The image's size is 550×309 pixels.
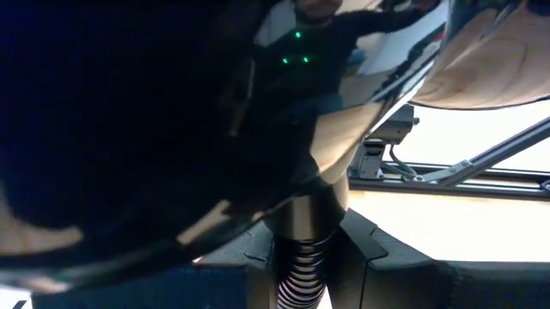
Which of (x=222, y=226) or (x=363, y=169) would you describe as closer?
(x=222, y=226)

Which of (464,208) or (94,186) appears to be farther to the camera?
(464,208)

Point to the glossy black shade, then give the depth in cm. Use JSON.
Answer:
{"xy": [172, 129], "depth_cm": 5.3}

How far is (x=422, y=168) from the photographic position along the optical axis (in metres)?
0.46

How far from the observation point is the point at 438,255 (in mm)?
346

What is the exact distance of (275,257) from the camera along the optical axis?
0.198 feet

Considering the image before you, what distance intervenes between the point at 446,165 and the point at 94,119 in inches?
20.24

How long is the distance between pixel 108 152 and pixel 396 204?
1.397ft

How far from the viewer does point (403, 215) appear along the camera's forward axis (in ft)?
1.31

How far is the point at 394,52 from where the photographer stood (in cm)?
5.9

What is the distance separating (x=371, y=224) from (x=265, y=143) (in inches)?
1.58

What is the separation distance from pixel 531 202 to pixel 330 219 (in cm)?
54.7

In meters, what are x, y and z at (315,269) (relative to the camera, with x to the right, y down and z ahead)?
(0.012, 0.034, 0.082)

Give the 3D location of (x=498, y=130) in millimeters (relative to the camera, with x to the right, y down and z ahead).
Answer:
(345, -40, 429)

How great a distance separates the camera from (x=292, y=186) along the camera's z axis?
6.4 centimetres

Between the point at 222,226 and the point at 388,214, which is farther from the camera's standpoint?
the point at 388,214

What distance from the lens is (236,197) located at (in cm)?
6.1

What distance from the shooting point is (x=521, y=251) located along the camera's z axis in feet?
1.19
